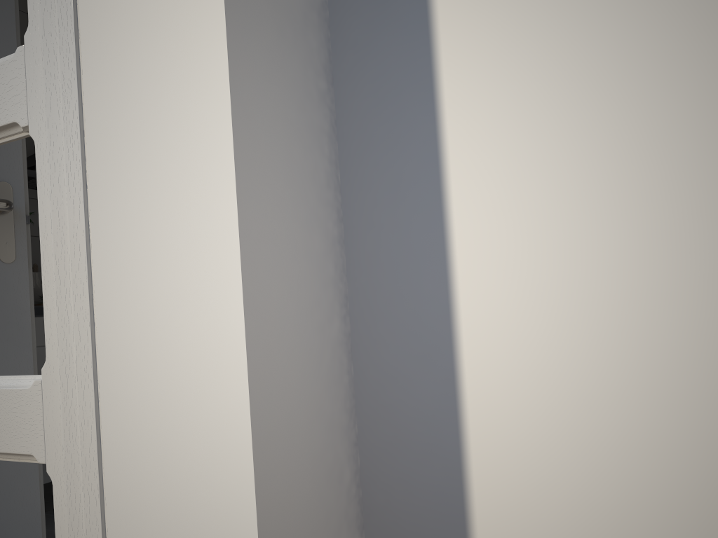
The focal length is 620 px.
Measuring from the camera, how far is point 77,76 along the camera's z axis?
0.69 meters

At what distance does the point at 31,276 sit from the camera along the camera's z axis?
1714 millimetres

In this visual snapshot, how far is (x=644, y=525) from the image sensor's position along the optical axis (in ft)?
2.02

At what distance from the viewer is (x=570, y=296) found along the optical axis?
0.65 metres

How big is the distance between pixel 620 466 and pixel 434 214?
0.33m

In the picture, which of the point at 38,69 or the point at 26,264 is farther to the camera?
the point at 26,264

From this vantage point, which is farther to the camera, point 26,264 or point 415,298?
point 26,264

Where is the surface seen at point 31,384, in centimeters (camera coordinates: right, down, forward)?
(-43, 12, 82)

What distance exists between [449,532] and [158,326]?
398mm

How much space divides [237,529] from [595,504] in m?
0.36

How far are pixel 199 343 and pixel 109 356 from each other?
0.13 metres

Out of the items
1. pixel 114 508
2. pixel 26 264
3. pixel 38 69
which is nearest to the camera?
pixel 114 508

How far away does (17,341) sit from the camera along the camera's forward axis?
1.66 metres

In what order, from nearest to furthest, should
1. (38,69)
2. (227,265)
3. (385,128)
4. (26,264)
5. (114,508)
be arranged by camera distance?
1. (227,265)
2. (114,508)
3. (385,128)
4. (38,69)
5. (26,264)

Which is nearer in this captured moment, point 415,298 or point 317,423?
point 317,423

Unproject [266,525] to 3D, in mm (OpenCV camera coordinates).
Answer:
(-88, 221, 590)

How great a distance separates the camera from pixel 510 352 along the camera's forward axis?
68 cm

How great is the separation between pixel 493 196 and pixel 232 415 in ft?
1.19

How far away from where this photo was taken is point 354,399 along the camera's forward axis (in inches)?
30.0

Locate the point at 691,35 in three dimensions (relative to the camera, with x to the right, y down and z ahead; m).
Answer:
(0.32, -0.25, 0.60)

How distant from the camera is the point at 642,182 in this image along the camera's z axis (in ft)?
2.02

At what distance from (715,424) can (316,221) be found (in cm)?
46

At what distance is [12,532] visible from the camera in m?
1.62
